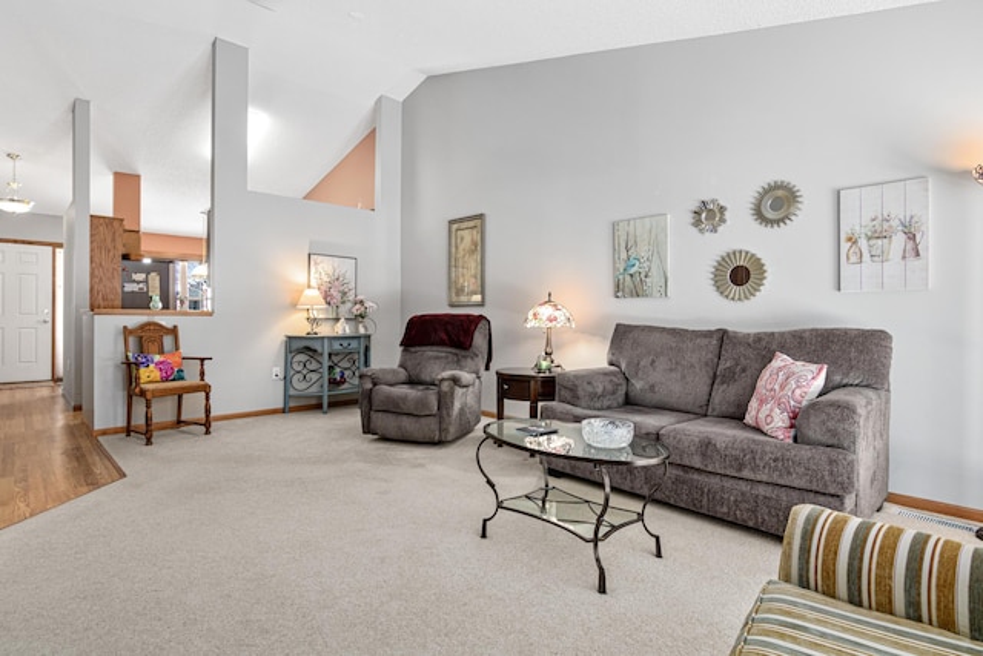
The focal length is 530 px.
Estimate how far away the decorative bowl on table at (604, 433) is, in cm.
233.6
